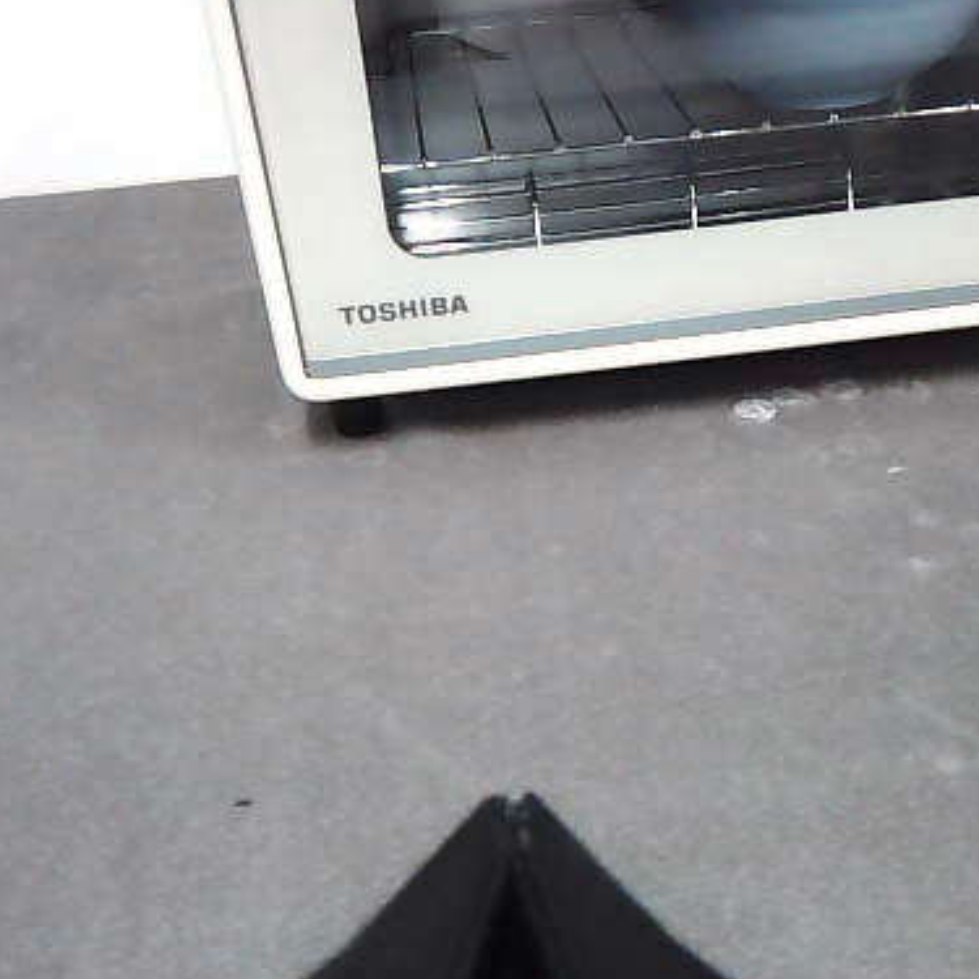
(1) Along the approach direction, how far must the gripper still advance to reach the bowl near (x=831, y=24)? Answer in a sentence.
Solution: The gripper's remaining advance to be level with the bowl near (x=831, y=24) is 291mm.
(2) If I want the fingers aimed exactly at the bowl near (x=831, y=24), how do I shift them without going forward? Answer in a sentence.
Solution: The alignment correction needed for the bowl near (x=831, y=24) in the tool frame is 95mm right and 106mm up.
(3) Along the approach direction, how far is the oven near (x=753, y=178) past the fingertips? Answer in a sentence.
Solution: Along the gripper's pointing direction, the oven near (x=753, y=178) lies ahead of the fingertips by 296mm.
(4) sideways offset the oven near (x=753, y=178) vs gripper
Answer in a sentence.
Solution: The horizontal offset in the image from the tool tip to the oven near (x=753, y=178) is 76mm right.
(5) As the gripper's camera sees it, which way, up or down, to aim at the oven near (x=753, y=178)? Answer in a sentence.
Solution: The gripper, to aim squarely at the oven near (x=753, y=178), must move in the image up.
